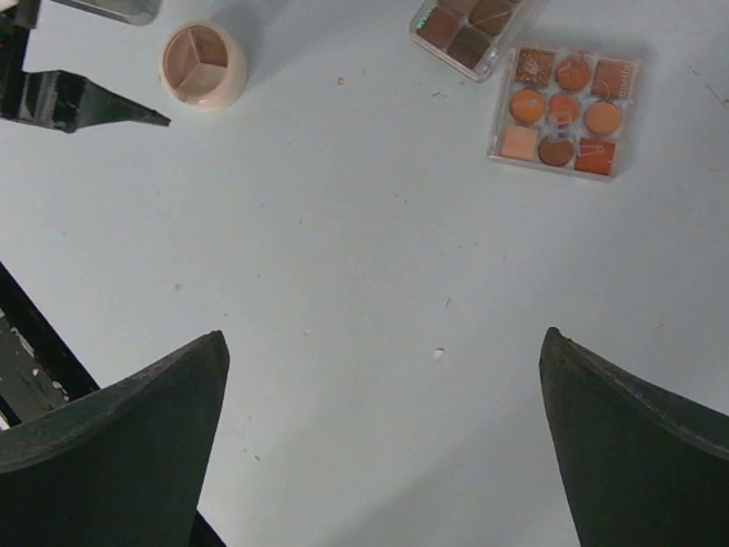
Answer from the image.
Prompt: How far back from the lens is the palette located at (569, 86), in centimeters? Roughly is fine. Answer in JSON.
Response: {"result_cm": 30}

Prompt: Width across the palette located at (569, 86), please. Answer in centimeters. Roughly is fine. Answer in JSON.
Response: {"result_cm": 7}

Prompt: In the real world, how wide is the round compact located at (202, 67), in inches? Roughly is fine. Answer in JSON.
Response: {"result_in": 2}

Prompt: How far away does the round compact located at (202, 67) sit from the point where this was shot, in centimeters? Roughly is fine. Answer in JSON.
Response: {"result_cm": 32}

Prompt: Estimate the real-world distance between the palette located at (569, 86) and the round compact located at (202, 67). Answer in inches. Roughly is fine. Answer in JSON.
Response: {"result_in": 8}

